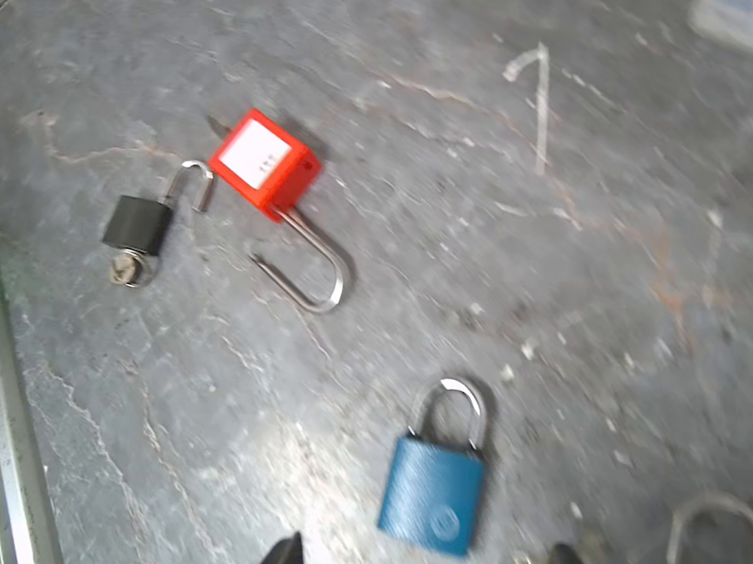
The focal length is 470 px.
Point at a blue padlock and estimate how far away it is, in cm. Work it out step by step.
Location: (432, 496)
Edges: (394, 451), (487, 473)
Size in the image = √((487 - 394)² + (473 - 451)²) = 96 px
True size ≈ 3.7 cm
Distance from the camera = focal length · true size / size in the image = 470 · 3.7 / 96 = 18.1 cm
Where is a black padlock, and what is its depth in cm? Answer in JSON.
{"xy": [139, 223], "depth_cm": 26.3}
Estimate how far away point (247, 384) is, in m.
0.229
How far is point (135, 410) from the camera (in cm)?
24.1
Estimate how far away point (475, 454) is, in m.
0.193
